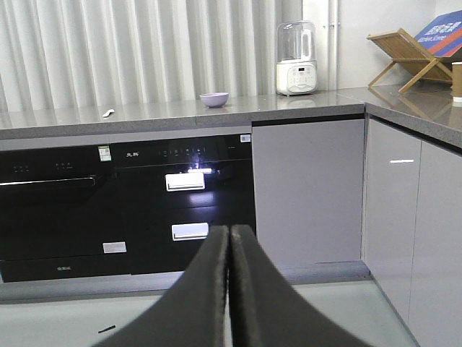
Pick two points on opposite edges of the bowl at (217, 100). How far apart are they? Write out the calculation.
True size: about 11.3 cm
Edges: (201, 100), (227, 100)
Apparent size = 227 - 201 = 26 px
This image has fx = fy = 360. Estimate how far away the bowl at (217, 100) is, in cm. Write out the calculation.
Distance = focal length * true size / apparent size = 360 * 11.3 / 26 = 156.5 cm
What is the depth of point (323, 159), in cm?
149.2
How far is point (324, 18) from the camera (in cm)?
190.2
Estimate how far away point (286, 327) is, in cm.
6.4
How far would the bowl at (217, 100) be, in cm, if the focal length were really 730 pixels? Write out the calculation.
Distance = focal length * true size / apparent size = 730 * 11.3 / 26 = 317.3 cm
